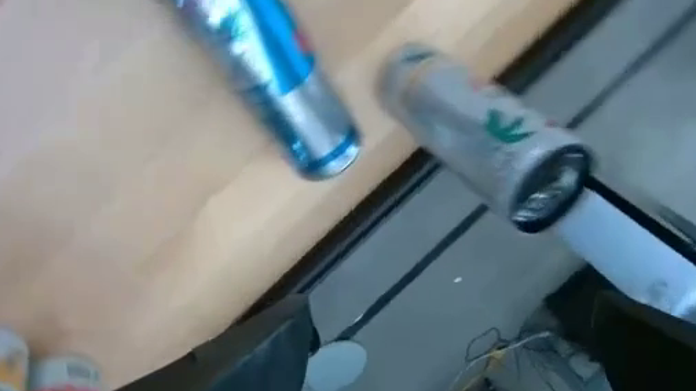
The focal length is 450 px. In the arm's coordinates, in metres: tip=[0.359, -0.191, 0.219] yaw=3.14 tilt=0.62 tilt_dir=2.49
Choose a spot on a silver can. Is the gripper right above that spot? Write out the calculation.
Silver can: pixel (519, 159)
Going straight down, the gripper lands at: (252, 75)
Offset right in the image ≈ 0.102 m
Offset up in the image ≈ -0.031 m
Image right, in the arm's axes = (cos(yaw), sin(yaw)) = (cos(3.14), sin(3.14)) = (-1.000, 0.002)
Image up, in the arm's axes = (-sin(yaw), cos(yaw)) = (-0.002, -1.000)
Move = offset right × image right + offset up × image up = 0.102 × (-1.000, 0.002) + (-0.031) × (-0.002, -1.000) = (-0.102, 0.031) m
Target = tip + move = (0.359, -0.191) + (-0.102, 0.031) = (0.257, -0.160) m
Length of the move = √((-0.102)² + 0.031²) = 0.107 m
Lined up (within 0.02 m)? 0.107 ≥ 0.02, so no
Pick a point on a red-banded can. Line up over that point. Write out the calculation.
Red-banded can: pixel (63, 376)
Going straight down, the gripper lands at: (252, 75)
Offset right in the image ≈ -0.170 m
Offset up in the image ≈ -0.193 m
Image right, in the arm's axes = (cos(yaw), sin(yaw)) = (cos(3.14), sin(3.14)) = (-1.000, 0.002)
Image up, in the arm's axes = (-sin(yaw), cos(yaw)) = (-0.002, -1.000)
Move = offset right × image right + offset up × image up = -0.170 × (-1.000, 0.002) + (-0.193) × (-0.002, -1.000) = (0.170, 0.193) m
Target = tip + move = (0.359, -0.191) + (0.170, 0.193) = (0.529, 0.002) m
Length of the move = √(0.170² + 0.193²) = 0.257 m
Lined up to begin with (within 0.02 m)? 0.257 ≥ 0.02, so no
